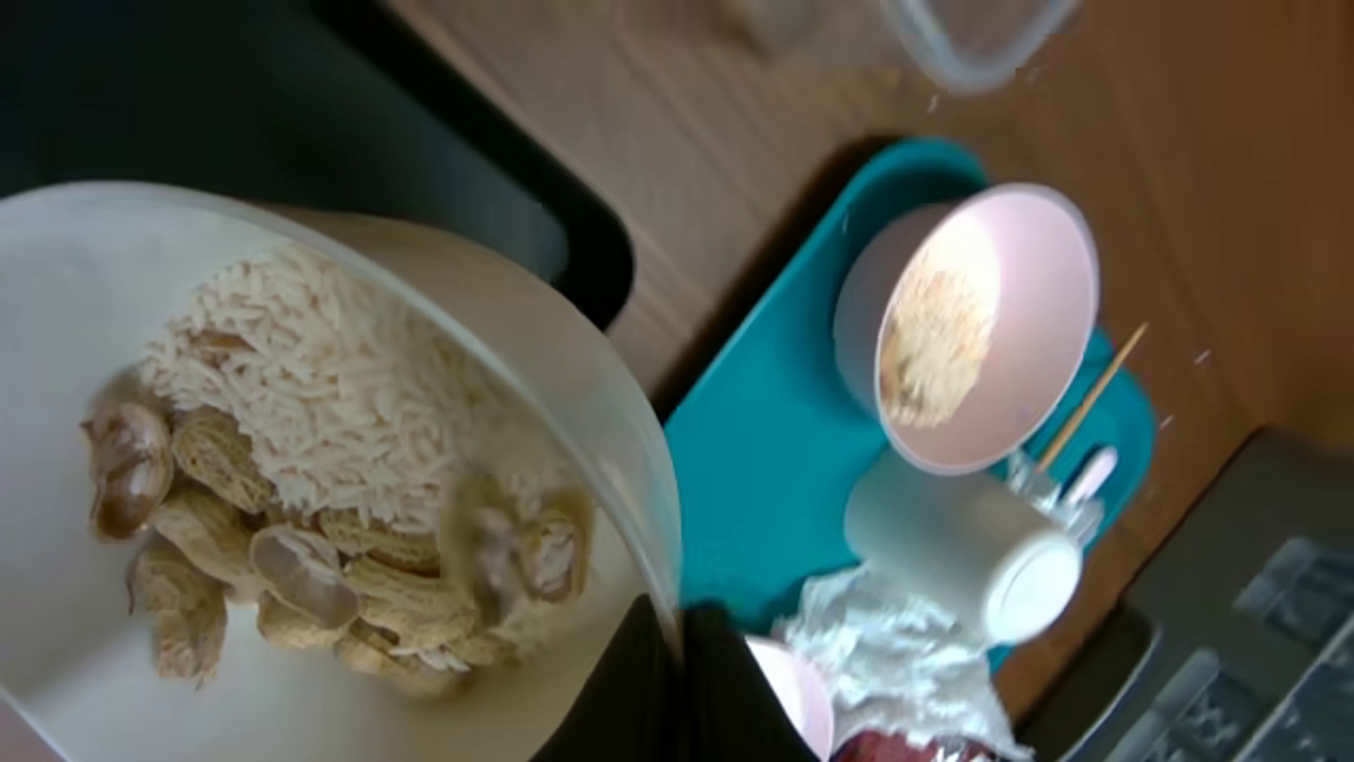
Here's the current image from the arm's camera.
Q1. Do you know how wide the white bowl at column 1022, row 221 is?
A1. Roughly 11.6 cm

